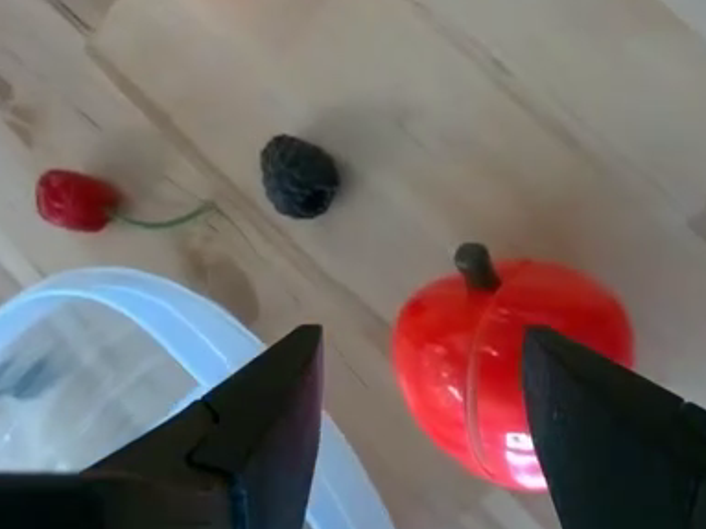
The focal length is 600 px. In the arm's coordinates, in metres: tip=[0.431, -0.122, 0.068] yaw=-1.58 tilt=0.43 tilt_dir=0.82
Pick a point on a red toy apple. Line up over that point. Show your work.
Red toy apple: at (461, 323)
Where the gripper would land: (465, 326)
Error right in the image: about -0.002 m
Error up in the image: about 0.001 m
Image right, in the arm's axes = (cos(yaw), sin(yaw)) = (cos(-1.58), sin(-1.58)) = (-0.009, -1.000)
Image up, in the arm's axes = (-sin(yaw), cos(yaw)) = (1.000, -0.009)
Move = error right * image right + error up * image up = -0.002 * (-0.009, -1.000) + 0.001 * (1.000, -0.009) = (0.001, 0.002) m
Goal = tip + move = (0.431, -0.122) + (0.001, 0.002) = (0.432, -0.120) m
Length of the move = sqrt(0.001^2 + 0.002^2) = 0.002 m
Lined up before the move (within 0.02 m)? 0.002 < 0.02, so yes
